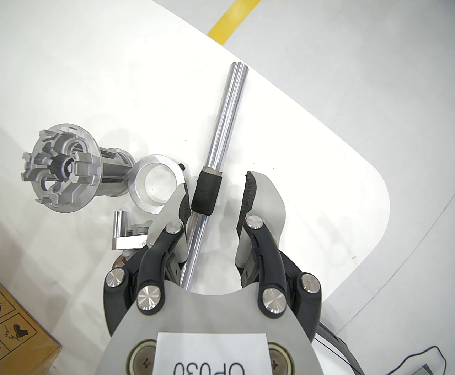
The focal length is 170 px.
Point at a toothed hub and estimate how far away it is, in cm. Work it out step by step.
Pixel: (67, 168)
Endpoints: (55, 210), (93, 138)
Apparent span = √((93 − 55)² + (210 − 138)²) = 81 px
Real span ≈ 5.2 cm
Depth = focal length × real span ÷ apparent span = 170 × 5.2 ÷ 81 = 10.9 cm
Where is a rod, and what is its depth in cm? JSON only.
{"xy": [237, 73], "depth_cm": 13.8}
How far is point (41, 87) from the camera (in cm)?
16.6
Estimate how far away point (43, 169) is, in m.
0.10
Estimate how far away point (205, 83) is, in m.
0.15
